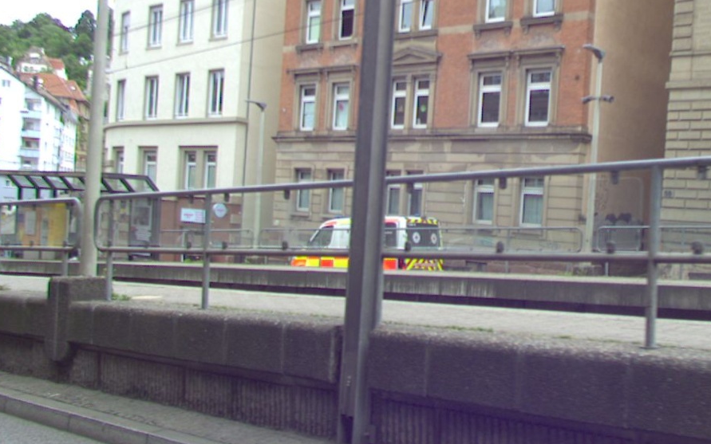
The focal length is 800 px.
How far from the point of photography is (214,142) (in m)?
37.3

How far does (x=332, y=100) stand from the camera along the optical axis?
3215cm

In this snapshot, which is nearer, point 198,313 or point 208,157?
point 198,313

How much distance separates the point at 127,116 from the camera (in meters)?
42.5

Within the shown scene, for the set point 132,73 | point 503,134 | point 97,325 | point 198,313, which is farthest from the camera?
point 132,73

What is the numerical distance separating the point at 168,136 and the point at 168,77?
9.17 feet

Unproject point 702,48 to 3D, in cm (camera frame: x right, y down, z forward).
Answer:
(987, -482, 2172)

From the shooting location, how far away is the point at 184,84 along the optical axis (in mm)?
39293

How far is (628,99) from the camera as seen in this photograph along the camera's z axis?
87.1ft

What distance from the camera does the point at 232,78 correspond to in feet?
120

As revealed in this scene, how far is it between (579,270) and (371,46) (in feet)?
34.8

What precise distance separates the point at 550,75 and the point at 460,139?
12.7 ft

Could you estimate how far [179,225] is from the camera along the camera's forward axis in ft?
128

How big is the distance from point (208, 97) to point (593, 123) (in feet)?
86.9

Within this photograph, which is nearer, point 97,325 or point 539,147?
point 97,325

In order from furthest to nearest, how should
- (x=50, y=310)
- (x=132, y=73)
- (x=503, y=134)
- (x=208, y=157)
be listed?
1. (x=132, y=73)
2. (x=208, y=157)
3. (x=503, y=134)
4. (x=50, y=310)

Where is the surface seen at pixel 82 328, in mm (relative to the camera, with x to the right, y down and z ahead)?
(-2228, 851, 6864)

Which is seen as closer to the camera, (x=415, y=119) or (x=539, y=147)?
(x=539, y=147)

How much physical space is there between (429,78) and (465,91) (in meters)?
1.73

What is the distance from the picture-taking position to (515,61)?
25942 millimetres

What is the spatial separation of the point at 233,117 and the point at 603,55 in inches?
957

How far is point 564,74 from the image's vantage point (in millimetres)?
24753

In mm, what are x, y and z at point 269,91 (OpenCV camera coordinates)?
(-3899, -5885, 37418)
